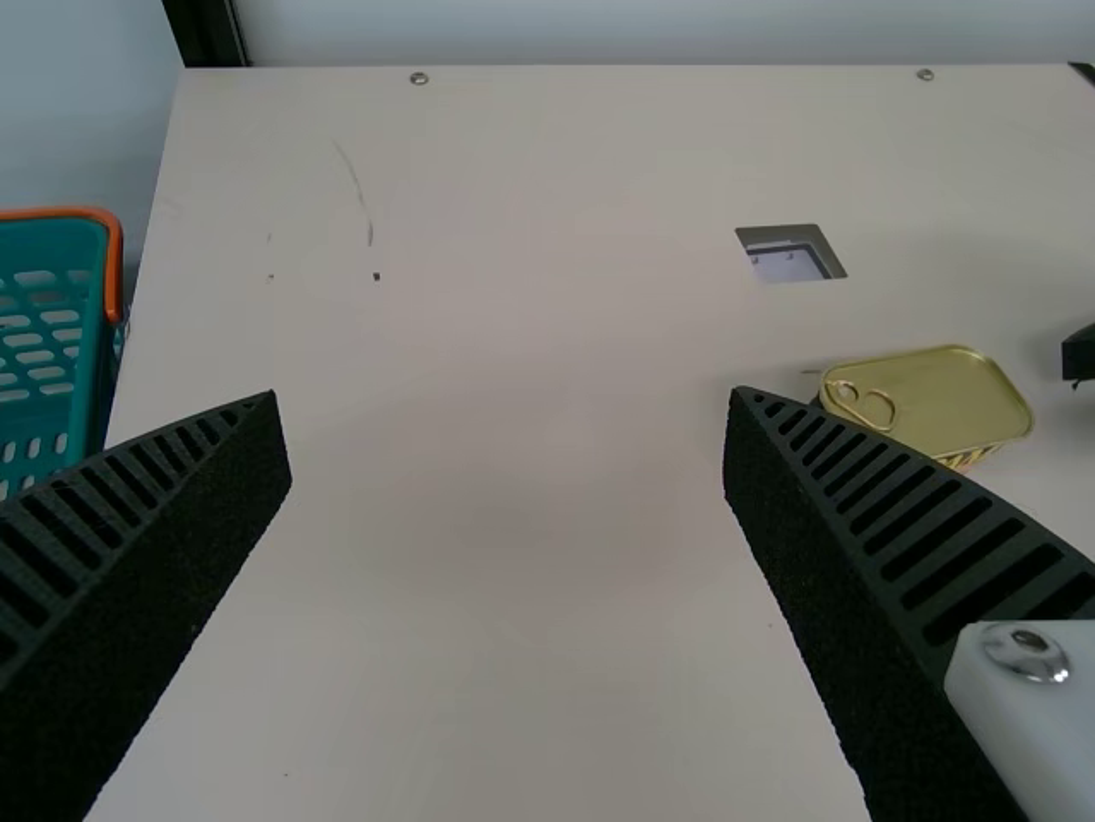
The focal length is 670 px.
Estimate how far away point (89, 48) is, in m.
0.491
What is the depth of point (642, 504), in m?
0.320
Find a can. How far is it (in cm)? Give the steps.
Position in the image: (935, 401)
Edge pixels: (858, 361), (1023, 437)
Apparent span = √((1023 − 858)² + (437 − 361)²) = 182 px
Physical span ≈ 7.9 cm
Depth = focal length × physical span ÷ apparent span = 670 × 7.9 ÷ 182 = 29.1 cm
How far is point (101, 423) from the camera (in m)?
0.353
